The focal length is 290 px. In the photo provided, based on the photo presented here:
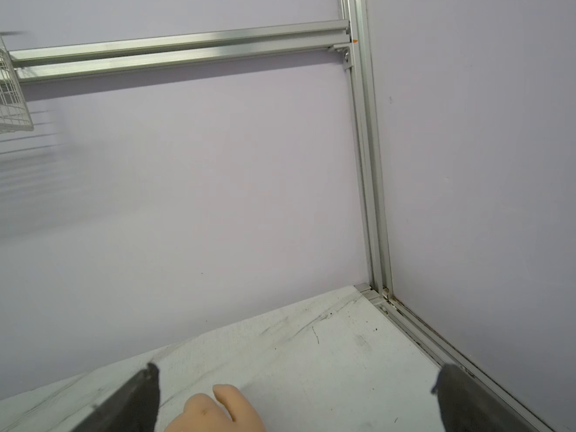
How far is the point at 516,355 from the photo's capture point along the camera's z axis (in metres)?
0.307

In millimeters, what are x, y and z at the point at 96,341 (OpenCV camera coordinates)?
(-291, 178, 454)

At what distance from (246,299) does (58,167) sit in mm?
325

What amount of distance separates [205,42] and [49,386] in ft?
1.605

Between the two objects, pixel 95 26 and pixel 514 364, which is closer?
pixel 514 364

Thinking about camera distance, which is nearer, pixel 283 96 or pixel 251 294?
pixel 283 96

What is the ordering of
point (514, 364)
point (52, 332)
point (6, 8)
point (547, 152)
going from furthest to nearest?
point (52, 332), point (6, 8), point (514, 364), point (547, 152)

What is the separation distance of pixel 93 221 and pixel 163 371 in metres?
0.219

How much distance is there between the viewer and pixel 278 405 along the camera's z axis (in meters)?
0.320

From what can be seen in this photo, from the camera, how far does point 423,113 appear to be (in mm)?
363

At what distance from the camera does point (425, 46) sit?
1.102 feet

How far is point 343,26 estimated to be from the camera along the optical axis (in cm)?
42.7

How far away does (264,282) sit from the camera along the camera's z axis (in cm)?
50.8

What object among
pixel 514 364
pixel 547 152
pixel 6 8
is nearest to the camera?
pixel 547 152

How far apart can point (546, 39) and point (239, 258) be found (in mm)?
432

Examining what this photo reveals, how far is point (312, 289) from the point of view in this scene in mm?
534

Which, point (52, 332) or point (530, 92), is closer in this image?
point (530, 92)

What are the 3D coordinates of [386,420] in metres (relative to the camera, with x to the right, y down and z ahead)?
(0.097, 0.186, 0.283)

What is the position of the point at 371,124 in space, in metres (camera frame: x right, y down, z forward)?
(0.134, -0.137, 0.465)

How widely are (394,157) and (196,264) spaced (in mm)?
346

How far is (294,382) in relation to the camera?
1.138ft

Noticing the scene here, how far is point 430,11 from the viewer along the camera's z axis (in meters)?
0.319

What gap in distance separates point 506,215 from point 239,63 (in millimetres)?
381
